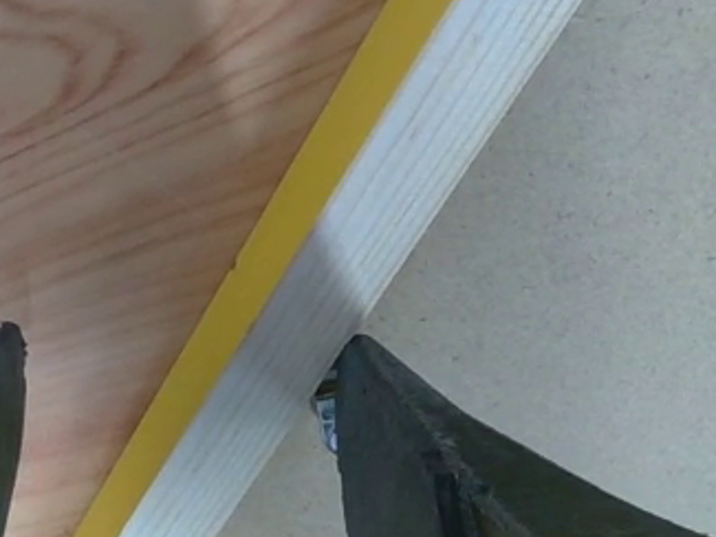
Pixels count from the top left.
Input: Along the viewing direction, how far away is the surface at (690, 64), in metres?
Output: From where the picture was taken, the surface at (690, 64) is about 0.148 metres away.
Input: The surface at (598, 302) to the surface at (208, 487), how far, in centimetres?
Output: The surface at (208, 487) lies at a distance from the surface at (598, 302) of about 7.2 centimetres.
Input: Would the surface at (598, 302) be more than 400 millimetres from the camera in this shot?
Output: No
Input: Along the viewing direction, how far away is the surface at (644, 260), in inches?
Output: From the viewpoint of this photo, the surface at (644, 260) is 6.5 inches away.
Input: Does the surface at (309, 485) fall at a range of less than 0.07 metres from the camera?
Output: No
